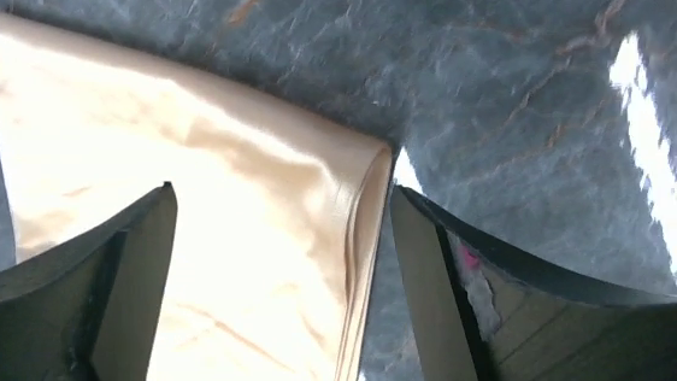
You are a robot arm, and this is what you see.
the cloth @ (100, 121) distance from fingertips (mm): 151
